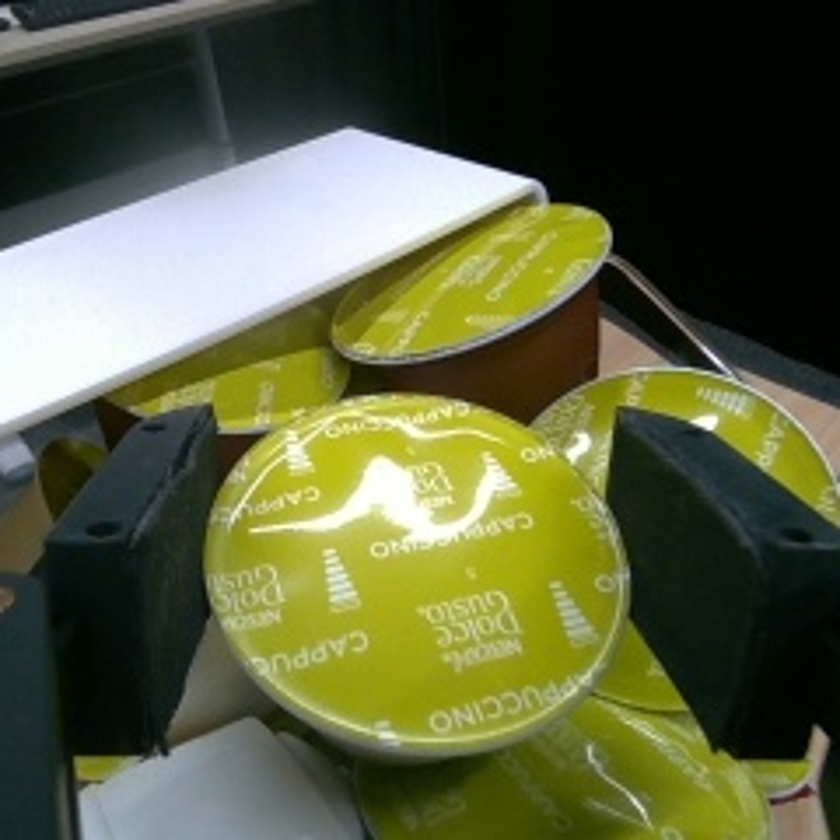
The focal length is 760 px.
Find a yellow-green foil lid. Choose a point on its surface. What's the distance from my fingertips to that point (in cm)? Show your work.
Where the fingertips would meet: pixel (404, 471), depth ≈ 11.4 cm
Yellow-green foil lid: pixel (460, 292), depth ≈ 13.1 cm
Ahead = object depth - fingertip depth = 13.1 - 11.4 = 1.7 cm
Right of the fingertips ≈ 1.1 cm
Down from the fingertips ≈ -3.0 cm
Distance = √(ahead² + right² + down²) = √(1.7² + 1.1² + (-3.0)²) = 3.6 cm
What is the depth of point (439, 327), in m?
0.126
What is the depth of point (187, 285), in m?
0.137
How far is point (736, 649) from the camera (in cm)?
7.1
